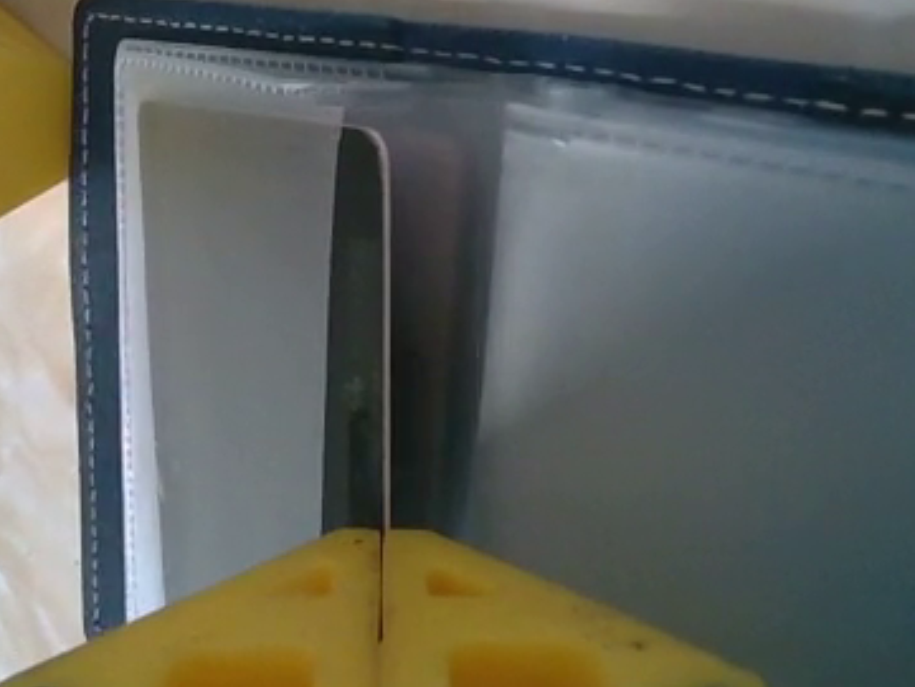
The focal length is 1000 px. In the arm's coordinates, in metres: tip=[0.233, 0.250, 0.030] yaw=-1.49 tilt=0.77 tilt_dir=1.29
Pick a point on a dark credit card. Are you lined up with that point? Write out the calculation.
Dark credit card: at (356, 346)
Where the gripper would land if it went straight down: (505, 505)
Offset right in the image ~ -0.015 m
Offset up in the image ~ 0.017 m
Image right, in the arm's axes = (cos(yaw), sin(yaw)) = (cos(-1.49), sin(-1.49)) = (0.081, -0.997)
Image up, in the arm's axes = (-sin(yaw), cos(yaw)) = (0.997, 0.081)
Move = offset right * image right + offset up * image up = -0.015 * (0.081, -0.997) + 0.017 * (0.997, 0.081) = (0.016, 0.016) m
Target = tip + move = (0.233, 0.250) + (0.016, 0.016) = (0.249, 0.266) m
Length of the move = sqrt(0.016**2 + 0.016**2) = 0.023 m
Lined up (within 0.02 m)? 0.023 >= 0.02, so no
